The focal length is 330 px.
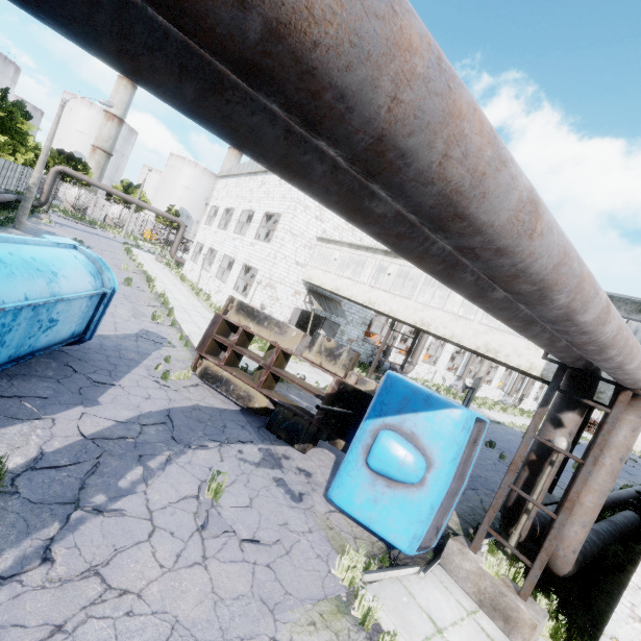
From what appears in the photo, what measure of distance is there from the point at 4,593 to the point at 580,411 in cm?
934

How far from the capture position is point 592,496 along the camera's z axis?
250 inches

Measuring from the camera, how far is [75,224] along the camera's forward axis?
127 ft

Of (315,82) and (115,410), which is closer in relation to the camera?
(315,82)

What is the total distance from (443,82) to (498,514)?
42.0ft

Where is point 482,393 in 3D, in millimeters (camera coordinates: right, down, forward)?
(20656, 9301, 42624)

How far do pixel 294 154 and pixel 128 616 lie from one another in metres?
5.11

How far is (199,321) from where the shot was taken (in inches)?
733

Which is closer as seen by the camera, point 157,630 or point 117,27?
point 117,27

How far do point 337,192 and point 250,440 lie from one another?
24.7ft

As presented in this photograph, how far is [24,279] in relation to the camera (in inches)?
232

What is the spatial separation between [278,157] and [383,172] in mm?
806

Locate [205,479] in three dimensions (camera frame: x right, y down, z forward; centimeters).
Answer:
(-221, 308, 650)

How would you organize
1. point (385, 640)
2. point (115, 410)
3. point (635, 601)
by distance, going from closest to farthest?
1. point (385, 640)
2. point (635, 601)
3. point (115, 410)

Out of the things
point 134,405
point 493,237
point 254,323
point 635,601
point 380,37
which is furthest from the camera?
point 254,323

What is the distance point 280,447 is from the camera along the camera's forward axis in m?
8.91

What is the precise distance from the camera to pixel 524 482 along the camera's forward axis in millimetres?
7184

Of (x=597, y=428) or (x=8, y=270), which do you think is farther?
(x=597, y=428)

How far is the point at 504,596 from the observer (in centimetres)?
603

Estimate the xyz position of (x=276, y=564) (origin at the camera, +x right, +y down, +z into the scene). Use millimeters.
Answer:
(-687, 3842, 5317)

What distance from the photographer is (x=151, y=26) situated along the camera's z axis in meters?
1.44

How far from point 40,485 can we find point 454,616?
7013 mm

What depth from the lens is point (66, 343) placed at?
315 inches
